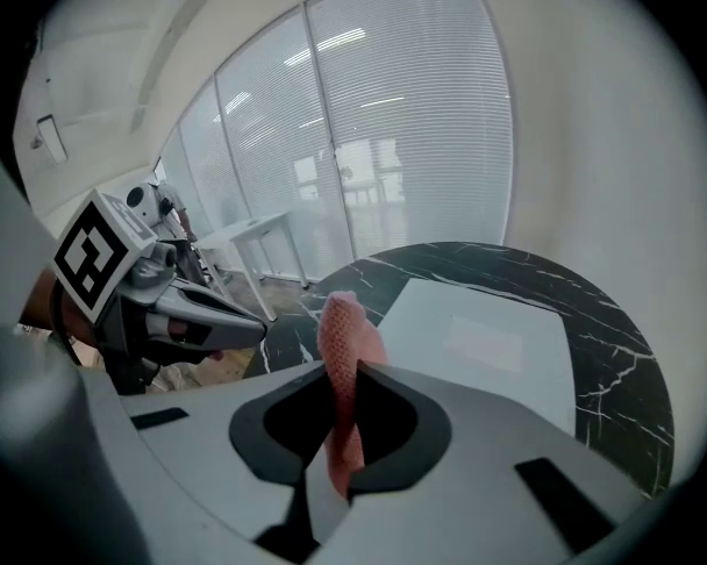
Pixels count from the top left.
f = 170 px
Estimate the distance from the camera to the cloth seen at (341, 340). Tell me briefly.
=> Depth: 0.08 m.
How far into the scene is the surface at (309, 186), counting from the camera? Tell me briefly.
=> Roughly 1.21 m.
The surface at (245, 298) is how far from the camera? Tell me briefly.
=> Maybe 1.81 m.
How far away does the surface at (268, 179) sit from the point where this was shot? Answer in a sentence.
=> It's roughly 1.30 m from the lens.
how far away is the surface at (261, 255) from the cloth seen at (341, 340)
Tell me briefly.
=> Somewhere around 2.19 m.
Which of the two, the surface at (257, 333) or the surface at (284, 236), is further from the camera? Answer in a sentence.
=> That would be the surface at (284, 236).
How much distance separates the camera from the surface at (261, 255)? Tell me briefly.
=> Roughly 1.94 m.
